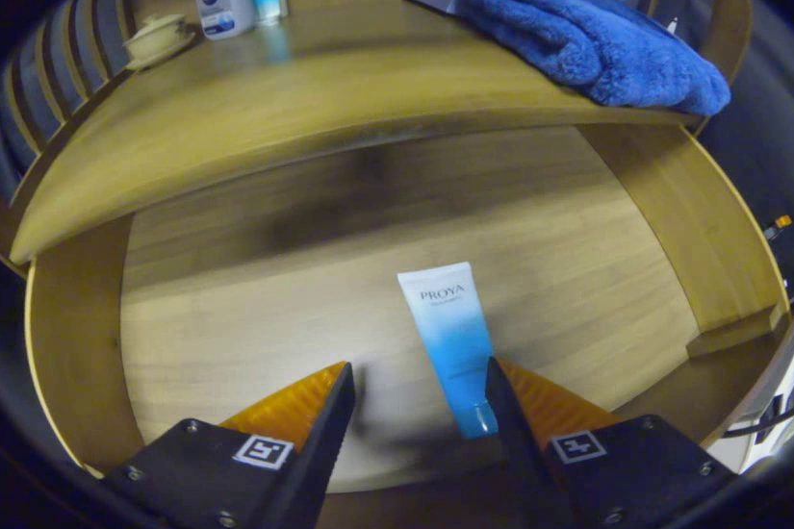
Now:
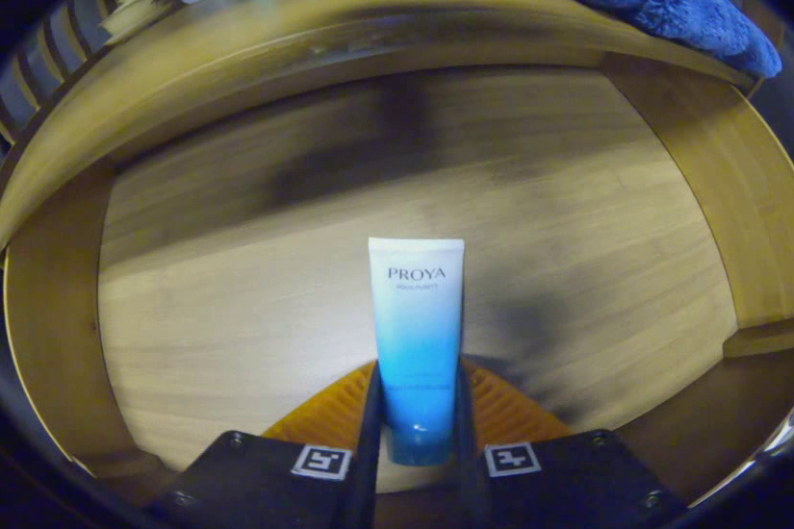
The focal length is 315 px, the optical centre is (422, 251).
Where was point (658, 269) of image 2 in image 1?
[617, 288]
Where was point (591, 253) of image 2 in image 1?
[558, 278]
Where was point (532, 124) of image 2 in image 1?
[509, 176]
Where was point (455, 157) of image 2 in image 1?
[447, 205]
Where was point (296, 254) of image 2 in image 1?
[322, 283]
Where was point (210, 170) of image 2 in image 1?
[236, 210]
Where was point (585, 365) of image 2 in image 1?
[557, 367]
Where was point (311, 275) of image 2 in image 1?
[335, 300]
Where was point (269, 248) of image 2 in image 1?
[298, 278]
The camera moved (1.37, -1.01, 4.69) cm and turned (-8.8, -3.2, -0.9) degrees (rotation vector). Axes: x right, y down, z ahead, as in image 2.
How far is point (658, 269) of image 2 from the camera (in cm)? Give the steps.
Same point in image 1: (617, 288)
Lens distortion: too large to triangulate
Estimated depth ≈ 16.3 cm
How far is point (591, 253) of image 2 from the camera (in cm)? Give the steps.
Same point in image 1: (558, 278)
Lens distortion: too large to triangulate
Estimated depth ≈ 16.9 cm
